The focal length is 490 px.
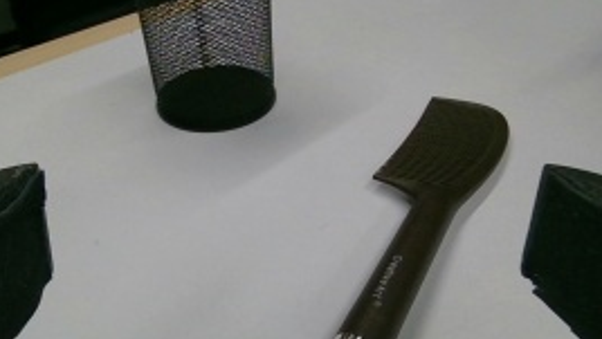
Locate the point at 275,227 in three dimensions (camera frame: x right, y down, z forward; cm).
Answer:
(-1.3, 2.9, 24.1)

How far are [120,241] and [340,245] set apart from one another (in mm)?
107

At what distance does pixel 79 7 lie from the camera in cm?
113.0

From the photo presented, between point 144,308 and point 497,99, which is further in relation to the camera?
point 497,99

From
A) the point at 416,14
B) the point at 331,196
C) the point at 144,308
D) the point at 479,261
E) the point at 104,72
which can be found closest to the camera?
the point at 144,308

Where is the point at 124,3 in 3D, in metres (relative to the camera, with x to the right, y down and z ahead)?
(-0.425, -0.401, 1.142)

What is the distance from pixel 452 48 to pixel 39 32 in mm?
966

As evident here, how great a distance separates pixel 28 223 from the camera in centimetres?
7.9

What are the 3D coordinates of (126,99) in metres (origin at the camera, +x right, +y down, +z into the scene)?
(-0.126, -0.050, 0.343)

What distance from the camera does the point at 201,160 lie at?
0.285 metres

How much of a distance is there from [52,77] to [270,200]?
0.236 meters

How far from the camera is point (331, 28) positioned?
44.1 centimetres

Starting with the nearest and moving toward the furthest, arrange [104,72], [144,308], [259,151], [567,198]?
[567,198]
[144,308]
[259,151]
[104,72]

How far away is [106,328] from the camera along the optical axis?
19.3 centimetres

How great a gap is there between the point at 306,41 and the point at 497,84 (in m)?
0.154

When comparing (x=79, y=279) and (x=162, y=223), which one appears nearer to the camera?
(x=79, y=279)

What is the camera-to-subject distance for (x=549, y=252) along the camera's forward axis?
7.7 cm

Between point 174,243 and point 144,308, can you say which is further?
point 174,243

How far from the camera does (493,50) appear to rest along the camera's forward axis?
0.400 m

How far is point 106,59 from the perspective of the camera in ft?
1.306

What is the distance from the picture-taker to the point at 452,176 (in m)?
0.259

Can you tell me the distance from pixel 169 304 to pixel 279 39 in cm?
28.0

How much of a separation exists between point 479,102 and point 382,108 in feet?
0.211
